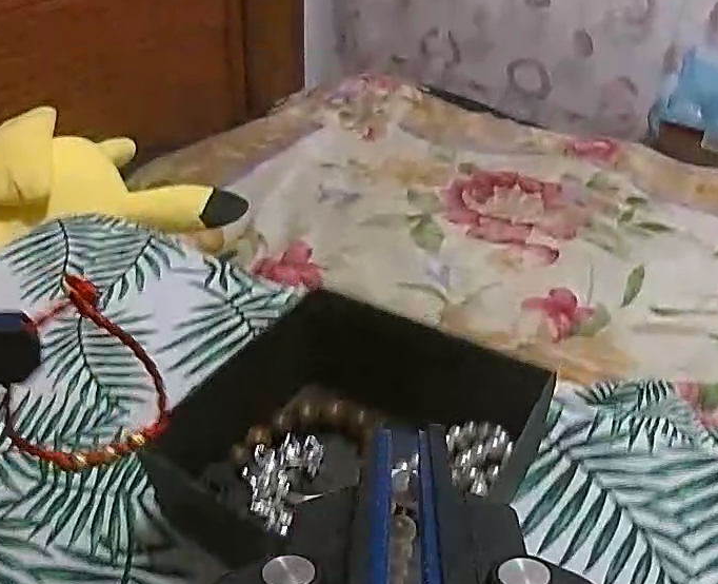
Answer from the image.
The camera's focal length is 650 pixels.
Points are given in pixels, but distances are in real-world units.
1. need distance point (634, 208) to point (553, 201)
Approximately 15.5 cm.
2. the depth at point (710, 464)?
The camera is 28.4 cm from point (710, 464).
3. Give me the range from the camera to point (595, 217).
108.5 cm or so.
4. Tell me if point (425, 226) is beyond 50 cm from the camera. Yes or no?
Yes
